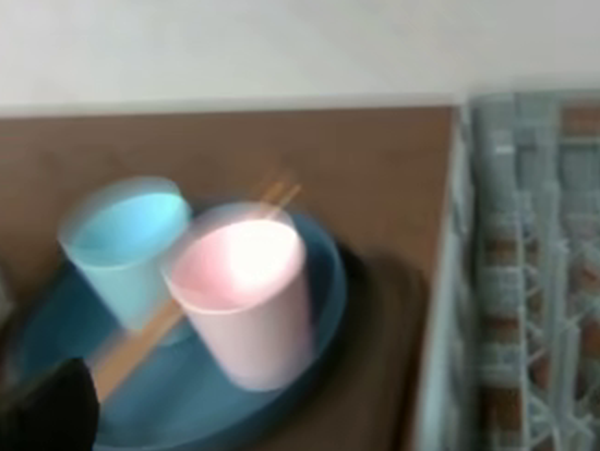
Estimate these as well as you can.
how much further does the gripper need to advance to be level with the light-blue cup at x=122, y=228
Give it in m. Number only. 0.28
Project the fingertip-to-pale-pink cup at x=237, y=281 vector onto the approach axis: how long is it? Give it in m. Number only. 0.25
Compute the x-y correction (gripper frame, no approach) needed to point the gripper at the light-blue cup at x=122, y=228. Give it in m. left 0.17, then down 0.12
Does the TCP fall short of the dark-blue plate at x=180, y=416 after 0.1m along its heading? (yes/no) yes
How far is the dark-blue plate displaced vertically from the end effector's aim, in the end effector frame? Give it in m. down 0.20
